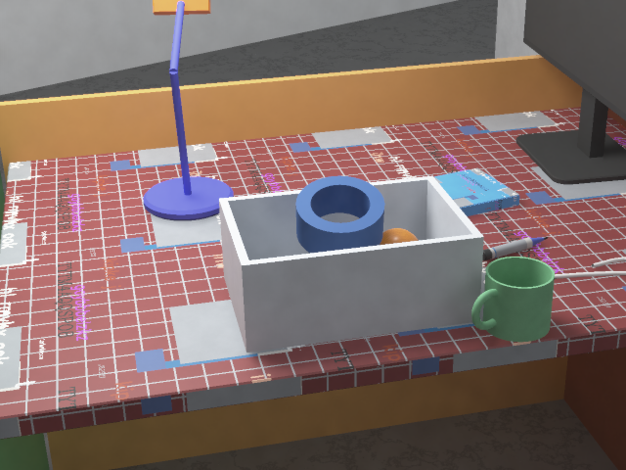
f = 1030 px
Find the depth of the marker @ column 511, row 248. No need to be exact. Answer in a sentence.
The marker @ column 511, row 248 has a depth from the camera of 1.5 m.
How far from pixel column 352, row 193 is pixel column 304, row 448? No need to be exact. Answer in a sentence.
The real-world distance between pixel column 304, row 448 and pixel column 352, row 193 is approximately 1.0 m.
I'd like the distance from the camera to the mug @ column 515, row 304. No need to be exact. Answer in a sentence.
The mug @ column 515, row 304 has a depth from the camera of 1.3 m.
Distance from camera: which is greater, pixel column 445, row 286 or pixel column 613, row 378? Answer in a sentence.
When pixel column 445, row 286 and pixel column 613, row 378 are compared by camera distance, the farther is pixel column 613, row 378.
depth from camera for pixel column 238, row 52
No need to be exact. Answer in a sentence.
The range from the camera to pixel column 238, row 52 is 5.0 m.
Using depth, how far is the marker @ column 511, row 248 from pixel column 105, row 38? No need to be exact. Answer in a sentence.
Going straight from the marker @ column 511, row 248 to pixel column 105, row 38 covers 3.5 m.
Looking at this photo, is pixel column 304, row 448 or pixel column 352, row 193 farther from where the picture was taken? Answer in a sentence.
Of the two, pixel column 304, row 448 and pixel column 352, row 193, the farther is pixel column 304, row 448.
